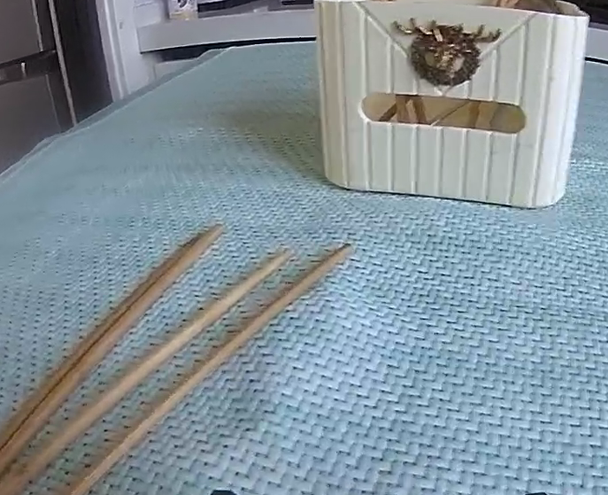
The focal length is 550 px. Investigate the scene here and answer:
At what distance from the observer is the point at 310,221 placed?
0.325 m

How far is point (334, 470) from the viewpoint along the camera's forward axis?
173 millimetres

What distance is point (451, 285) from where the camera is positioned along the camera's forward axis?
260mm

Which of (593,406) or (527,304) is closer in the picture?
(593,406)

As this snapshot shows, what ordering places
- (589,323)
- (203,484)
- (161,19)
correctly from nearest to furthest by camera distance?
(203,484) → (589,323) → (161,19)

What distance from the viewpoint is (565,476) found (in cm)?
15.7

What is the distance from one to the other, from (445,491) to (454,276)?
0.420 ft

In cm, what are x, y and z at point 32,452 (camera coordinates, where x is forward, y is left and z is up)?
(18.9, 11.2, -7.6)

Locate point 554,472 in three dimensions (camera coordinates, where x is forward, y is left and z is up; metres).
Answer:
(0.159, -0.085, -0.075)

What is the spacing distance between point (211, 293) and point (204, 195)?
0.395ft

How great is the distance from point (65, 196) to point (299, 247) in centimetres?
23.6

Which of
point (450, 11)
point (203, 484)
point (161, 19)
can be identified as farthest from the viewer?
point (161, 19)

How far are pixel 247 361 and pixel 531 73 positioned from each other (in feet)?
0.707

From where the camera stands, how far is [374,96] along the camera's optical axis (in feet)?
1.047

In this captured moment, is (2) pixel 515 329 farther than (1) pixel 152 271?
No

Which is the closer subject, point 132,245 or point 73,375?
point 73,375

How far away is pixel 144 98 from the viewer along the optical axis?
0.663 metres

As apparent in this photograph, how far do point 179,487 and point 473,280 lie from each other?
0.559 feet

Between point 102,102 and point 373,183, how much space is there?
784 mm

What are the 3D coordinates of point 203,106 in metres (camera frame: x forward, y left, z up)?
(0.580, 0.111, 0.157)

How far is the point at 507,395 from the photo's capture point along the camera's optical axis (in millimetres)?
194

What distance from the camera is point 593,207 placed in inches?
12.47

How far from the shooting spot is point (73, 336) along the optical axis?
0.258 meters
